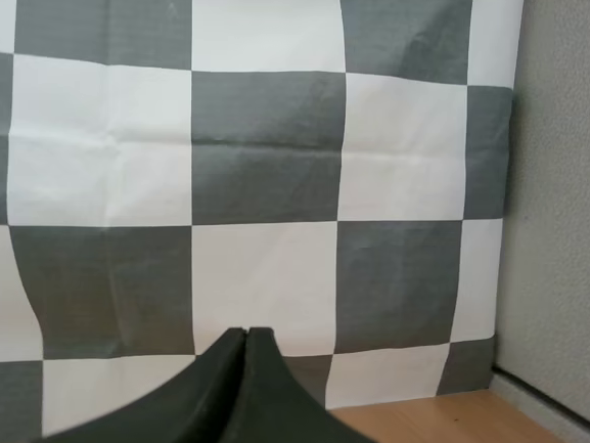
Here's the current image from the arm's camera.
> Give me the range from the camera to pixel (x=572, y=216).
about 15.5 in
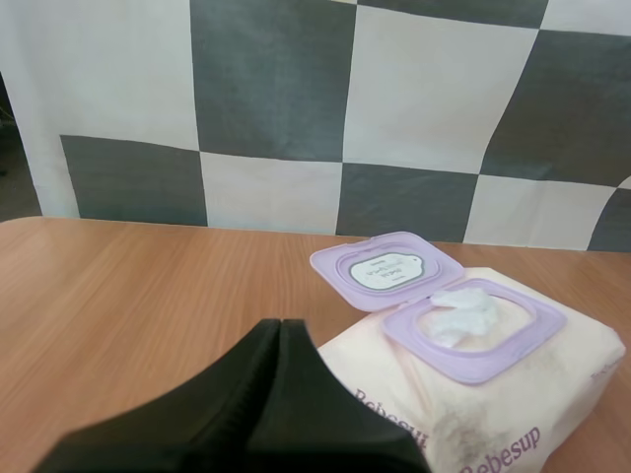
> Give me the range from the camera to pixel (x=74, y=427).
about 9.2 in
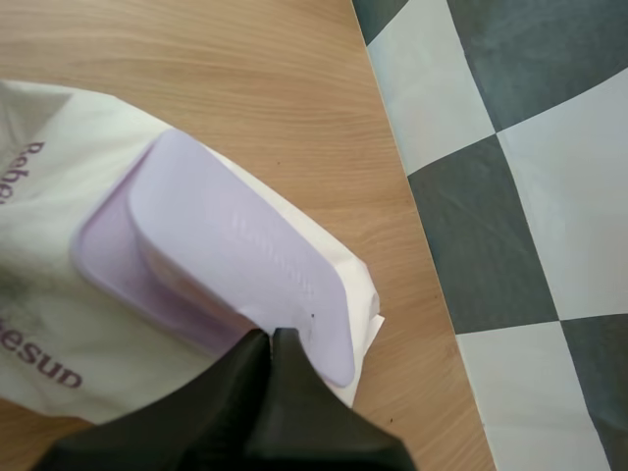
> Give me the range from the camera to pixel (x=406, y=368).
about 11.1 in
